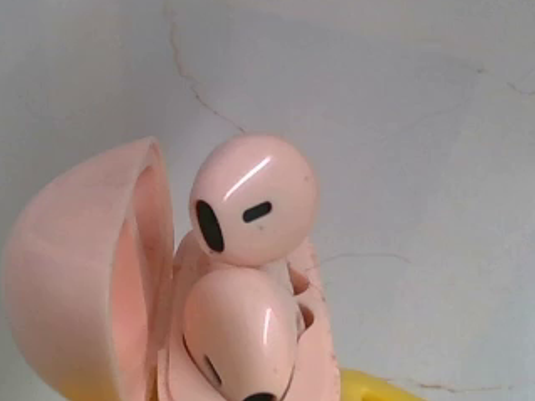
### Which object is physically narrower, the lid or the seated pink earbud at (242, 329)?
the seated pink earbud

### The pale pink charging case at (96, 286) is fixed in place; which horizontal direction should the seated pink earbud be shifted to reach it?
left

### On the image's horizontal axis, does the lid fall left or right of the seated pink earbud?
left

